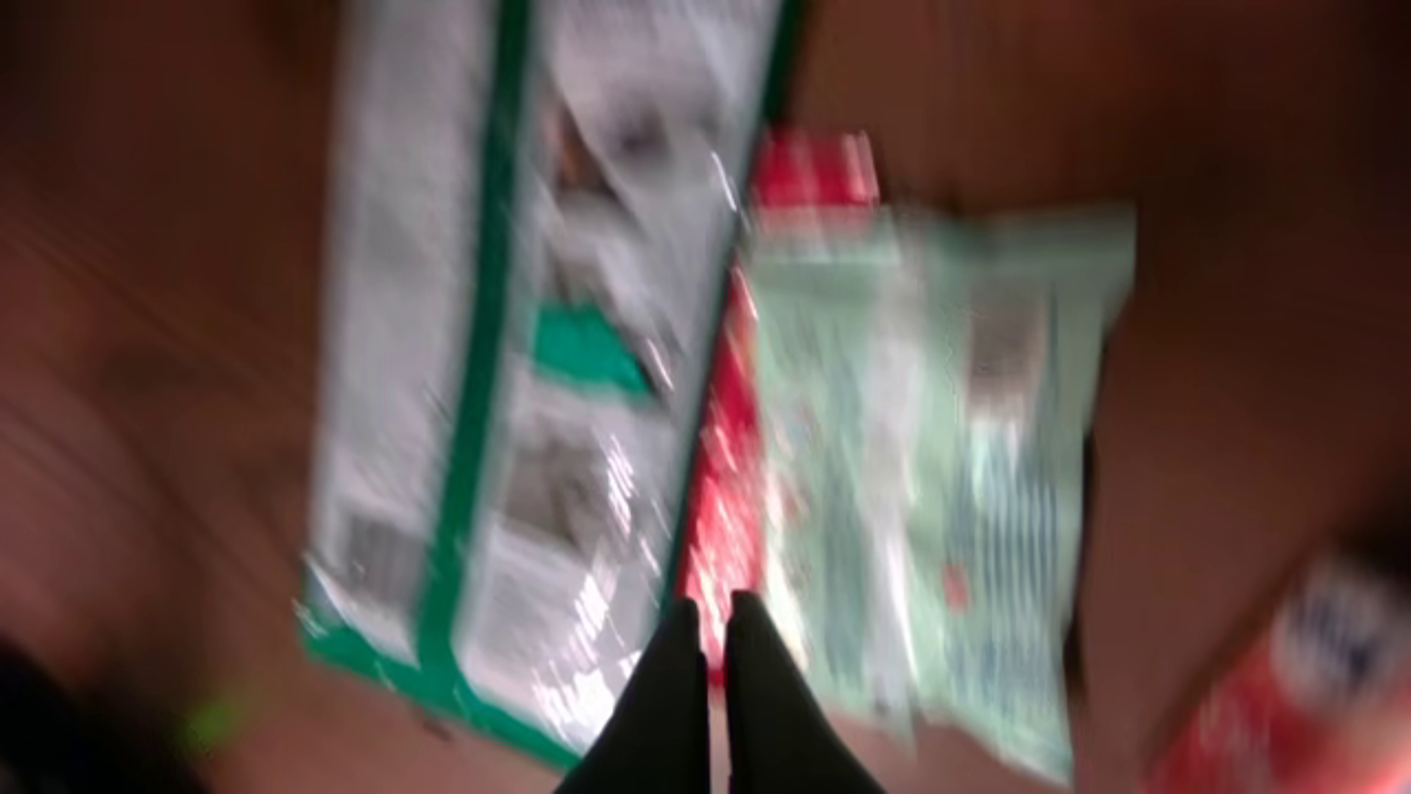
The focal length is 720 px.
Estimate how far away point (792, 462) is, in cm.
20.1
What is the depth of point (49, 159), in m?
0.28
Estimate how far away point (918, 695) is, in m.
0.20
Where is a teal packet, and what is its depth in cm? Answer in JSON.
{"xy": [938, 318], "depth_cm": 18.4}
